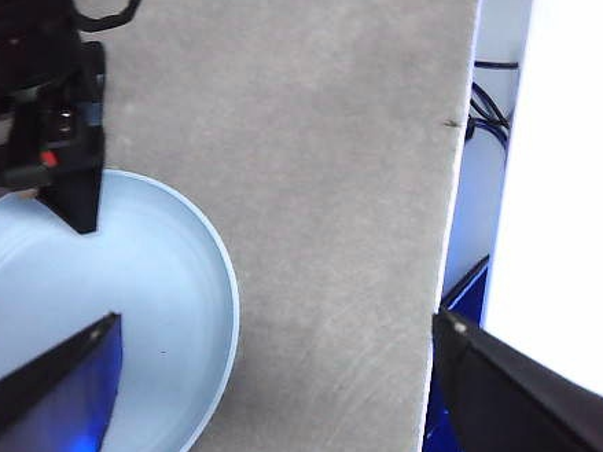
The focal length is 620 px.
Prompt: Measure the straight-line distance from pixel 559,191 to pixel 194,401. (Unit: cm) A rough figure will do.
Response: 24 cm.

Prompt: Need to know if pixel 258,405 is further from the camera than pixel 320,132. True or false?
Response: False.

Prompt: How far away does pixel 559,191 sit from the point where this was shot? (Unit: cm) A rough figure will do.
Response: 38 cm.

Prompt: From this vantage point, how far off is pixel 584,219? (Unit: cm) A rough figure will do.
Response: 37 cm.

Prompt: Need to know the nearer one: pixel 194,401 or pixel 63,363.
Response: Pixel 63,363.

Prompt: So how far is pixel 320,132 from pixel 584,219? (Unit: cm) A rough figure will do.
Response: 17 cm.

